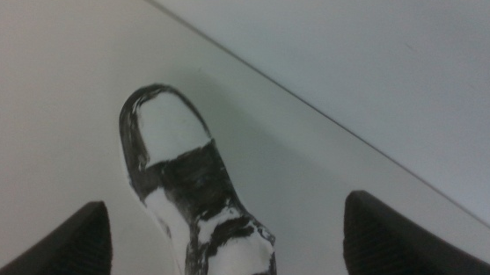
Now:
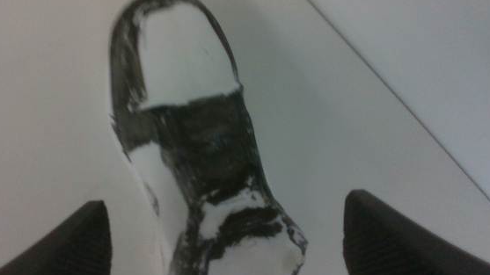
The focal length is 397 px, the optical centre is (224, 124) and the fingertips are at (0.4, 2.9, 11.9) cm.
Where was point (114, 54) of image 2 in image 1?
[123, 134]
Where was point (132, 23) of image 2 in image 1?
[132, 112]
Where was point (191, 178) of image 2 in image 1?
[187, 206]
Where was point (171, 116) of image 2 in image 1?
[168, 168]
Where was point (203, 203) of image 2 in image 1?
[198, 221]
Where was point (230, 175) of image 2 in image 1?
[213, 200]
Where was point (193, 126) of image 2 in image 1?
[183, 172]
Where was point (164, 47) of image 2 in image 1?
[156, 123]
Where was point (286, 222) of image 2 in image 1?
[256, 225]
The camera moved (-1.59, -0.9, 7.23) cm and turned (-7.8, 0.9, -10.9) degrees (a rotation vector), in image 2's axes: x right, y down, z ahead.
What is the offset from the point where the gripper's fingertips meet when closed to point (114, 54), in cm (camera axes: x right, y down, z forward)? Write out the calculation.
In image 1: (123, 134)
Lens distortion: small
Corrected for the turn = (123, 134) rotated by (7.8, -0.9, 10.9) degrees = (121, 60)
Disparity in x = 121 - 114 = 7 px, too small to triangulate
Depth by eye ≈ 15.9 cm
Right of the camera = (x - centre x) × depth / focal length = (114 - 224) × 15.9 / 397 = -4.4 cm
Down from the camera = (y - centre y) × depth / focal length = (54 - 124) × 15.9 / 397 = -2.8 cm
From the fingertips = (right, down, depth) - fingertips = (-4.4, -2.8, 15.9) - (0.4, 2.9, 11.9) = (-4.8, -5.7, 4.0) cm
Is that point where the fingertips would close? no
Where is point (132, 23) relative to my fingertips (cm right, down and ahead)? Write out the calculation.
In image 1: (132, 112)
Lens distortion: small
Corrected for the turn = (132, 112) rotated by (7.8, -0.9, 10.9) degrees = (133, 39)
Disparity in y = 39 - 23 = 16 px
Pixels from centre = 39 - 124 = -85 px
Depth = (focal length × move down - pixels from centre × move ahead) / disparity = (397 × (-0.9) - (-85) × 7.23) / 16 = (-357.3 - (-614.55)) / 16 = 257.25 / 16 = 16.1 cm
Right of the camera = (x - centre x) × depth / focal length = (132 - 224) × 16.1 / 397 = -3.7 cm
Down from the camera = (y - centre y) × depth / focal length = (23 - 124) × 16.1 / 397 = -4.1 cm
From the fingertips = (right, down, depth) - fingertips = (-3.7, -4.1, 16.1) - (0.4, 2.9, 11.9) = (-4.1, -7.0, 4.2) cm
Is that point where the fingertips would close? no
